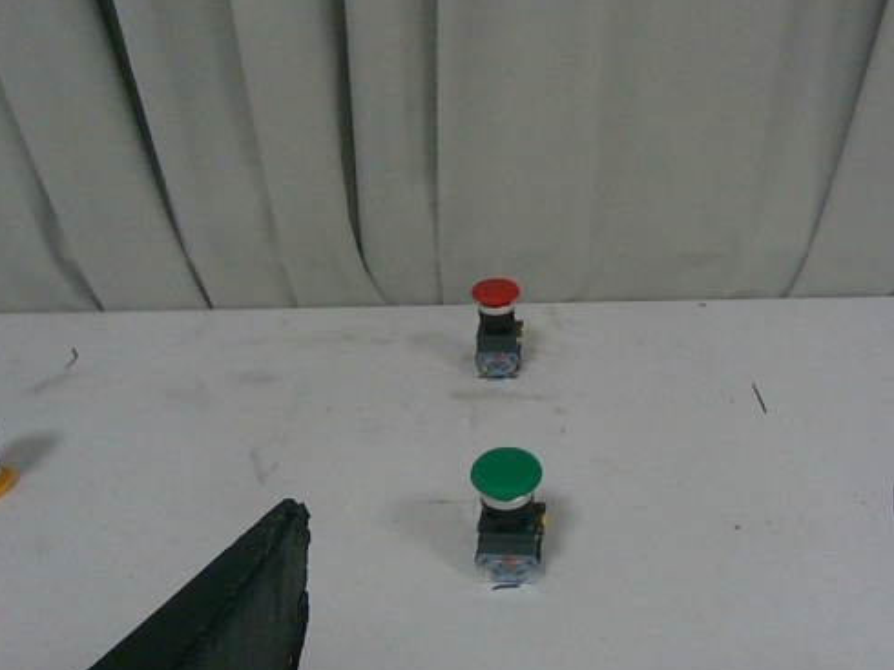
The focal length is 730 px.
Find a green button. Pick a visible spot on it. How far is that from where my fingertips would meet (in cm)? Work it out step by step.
Where the fingertips would meet: pixel (574, 502), depth ≈ 10.0 cm
Green button: pixel (506, 471), depth ≈ 39.1 cm
Forward = object depth − fingertip depth = 39.1 − 10.0 = 29.1 cm
Right of the fingertips ≈ -1.4 cm
Down from the fingertips ≈ 4.9 cm
Straight-line distance = √(forward² + right² + down²) = √(29.1² + (-1.4)² + 4.9²) = 29.5 cm
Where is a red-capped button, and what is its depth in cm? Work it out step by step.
Pixel: (493, 293)
Edge pixels: (471, 293), (519, 293)
Size in pixels = 519 − 471 = 48 px
Physical size ≈ 3.8 cm
Distance from the camera = focal length × physical size / size in pixels = 730 × 3.8 / 48 = 57.8 cm
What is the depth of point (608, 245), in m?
0.669
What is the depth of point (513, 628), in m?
0.395
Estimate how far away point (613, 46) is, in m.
0.559
